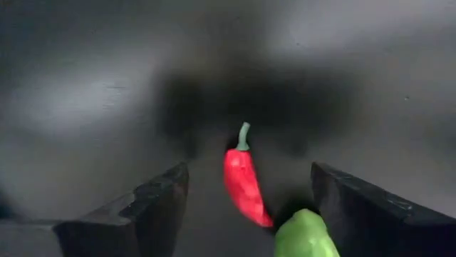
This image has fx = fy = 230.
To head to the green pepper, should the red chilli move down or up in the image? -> down
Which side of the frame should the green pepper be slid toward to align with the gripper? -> left
